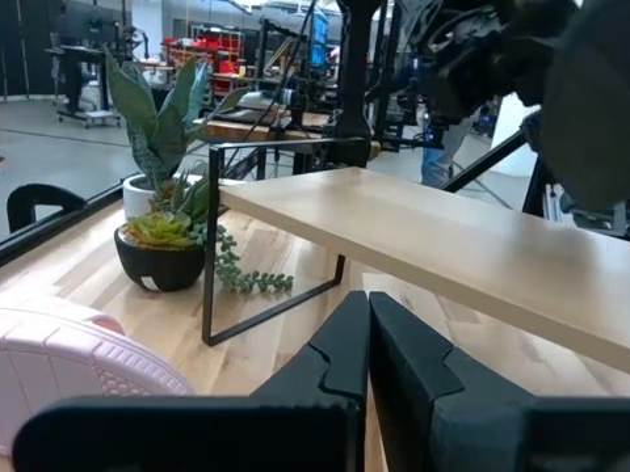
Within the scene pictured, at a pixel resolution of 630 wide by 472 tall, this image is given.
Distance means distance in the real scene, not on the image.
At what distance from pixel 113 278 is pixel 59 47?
13.863 ft

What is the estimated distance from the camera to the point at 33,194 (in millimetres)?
625

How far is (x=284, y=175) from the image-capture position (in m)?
0.418

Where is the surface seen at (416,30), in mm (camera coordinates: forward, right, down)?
(478, 116, -234)

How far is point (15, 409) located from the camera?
256 millimetres

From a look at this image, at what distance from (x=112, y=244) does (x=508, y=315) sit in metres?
0.522

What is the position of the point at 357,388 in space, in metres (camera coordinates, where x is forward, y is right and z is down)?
(0.060, 0.006, 0.022)

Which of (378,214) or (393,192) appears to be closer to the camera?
(378,214)

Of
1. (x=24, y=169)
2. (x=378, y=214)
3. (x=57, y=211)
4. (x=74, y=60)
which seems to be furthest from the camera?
(x=74, y=60)

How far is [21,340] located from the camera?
9.26 inches

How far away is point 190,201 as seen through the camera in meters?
0.494

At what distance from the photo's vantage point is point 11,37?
12.153ft

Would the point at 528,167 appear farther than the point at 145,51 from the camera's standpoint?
No

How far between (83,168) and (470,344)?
153.75 inches

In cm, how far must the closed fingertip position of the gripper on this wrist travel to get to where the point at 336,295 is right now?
41.4

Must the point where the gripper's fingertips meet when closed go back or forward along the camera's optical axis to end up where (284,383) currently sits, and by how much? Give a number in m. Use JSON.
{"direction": "back", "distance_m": 0.046}

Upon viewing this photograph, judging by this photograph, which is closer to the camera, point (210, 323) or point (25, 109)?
point (210, 323)

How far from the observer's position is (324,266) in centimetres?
59.0

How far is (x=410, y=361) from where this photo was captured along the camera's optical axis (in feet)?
0.226

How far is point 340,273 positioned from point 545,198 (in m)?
0.449

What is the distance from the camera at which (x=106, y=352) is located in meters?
0.235

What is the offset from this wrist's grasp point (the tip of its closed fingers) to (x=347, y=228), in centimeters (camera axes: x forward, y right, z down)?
(18.6, 0.7, -2.5)

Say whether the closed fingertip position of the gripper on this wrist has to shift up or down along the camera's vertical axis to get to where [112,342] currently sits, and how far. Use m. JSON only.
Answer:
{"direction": "down", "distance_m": 0.039}

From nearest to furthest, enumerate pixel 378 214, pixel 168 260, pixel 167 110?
pixel 378 214 < pixel 168 260 < pixel 167 110

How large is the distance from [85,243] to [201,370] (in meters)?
0.309

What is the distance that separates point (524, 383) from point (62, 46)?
456.7 cm

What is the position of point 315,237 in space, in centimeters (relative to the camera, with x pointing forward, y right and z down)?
(28.9, 0.1, 0.1)
